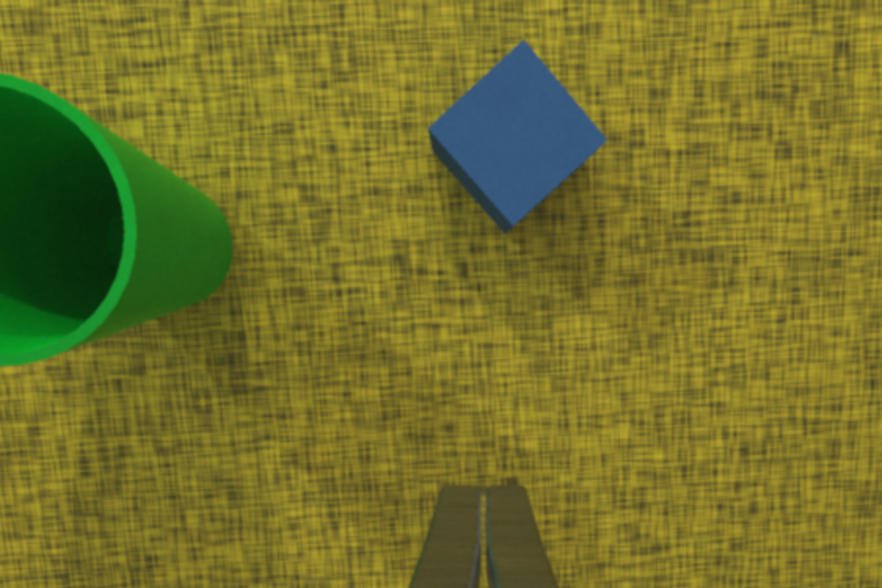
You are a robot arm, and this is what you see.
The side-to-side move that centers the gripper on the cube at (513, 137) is 11mm right.
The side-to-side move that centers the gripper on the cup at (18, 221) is 151mm left.
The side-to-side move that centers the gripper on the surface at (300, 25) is 71mm left.
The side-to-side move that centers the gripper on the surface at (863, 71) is 155mm right.
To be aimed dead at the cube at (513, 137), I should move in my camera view up.
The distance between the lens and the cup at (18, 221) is 231mm.
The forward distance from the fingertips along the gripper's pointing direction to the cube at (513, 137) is 138mm.
